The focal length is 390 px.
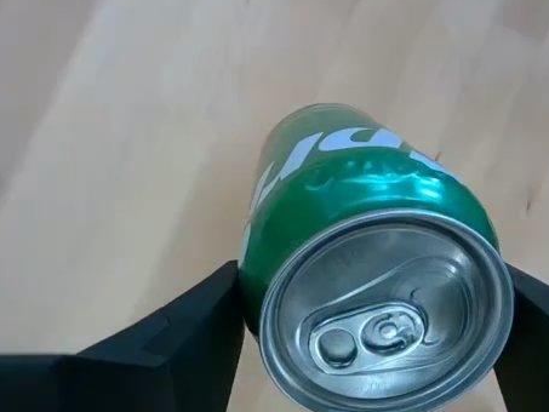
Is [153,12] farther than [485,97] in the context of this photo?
No

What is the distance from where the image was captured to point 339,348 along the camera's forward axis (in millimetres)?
82

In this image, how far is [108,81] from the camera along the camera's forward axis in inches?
9.66

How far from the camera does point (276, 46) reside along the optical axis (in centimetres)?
25.6

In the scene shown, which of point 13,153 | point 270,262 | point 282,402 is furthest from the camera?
point 282,402

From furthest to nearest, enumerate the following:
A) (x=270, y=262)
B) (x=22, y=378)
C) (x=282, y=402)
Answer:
(x=282, y=402) → (x=270, y=262) → (x=22, y=378)

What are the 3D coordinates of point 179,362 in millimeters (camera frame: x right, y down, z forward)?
(-15, 25, 64)

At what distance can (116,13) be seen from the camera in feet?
0.80

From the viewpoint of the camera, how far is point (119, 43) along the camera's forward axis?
24.5 centimetres

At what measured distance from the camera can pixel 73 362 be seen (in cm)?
4.2

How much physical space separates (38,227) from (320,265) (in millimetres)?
224

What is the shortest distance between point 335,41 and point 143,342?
0.799 ft

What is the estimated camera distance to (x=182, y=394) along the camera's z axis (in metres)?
0.07

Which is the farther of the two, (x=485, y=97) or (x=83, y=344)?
(x=485, y=97)

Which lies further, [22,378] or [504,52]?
[504,52]

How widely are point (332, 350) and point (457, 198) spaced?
1.61 inches

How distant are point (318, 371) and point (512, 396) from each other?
0.04m

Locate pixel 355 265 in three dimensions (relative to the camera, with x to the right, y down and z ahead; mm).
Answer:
(16, 12, 77)

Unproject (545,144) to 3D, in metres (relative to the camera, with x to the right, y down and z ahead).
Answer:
(0.210, -0.048, 0.283)

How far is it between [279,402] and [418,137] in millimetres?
209

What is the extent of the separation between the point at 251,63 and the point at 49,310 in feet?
0.64

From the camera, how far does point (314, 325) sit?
0.08 m

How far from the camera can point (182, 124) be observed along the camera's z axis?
25.2 centimetres
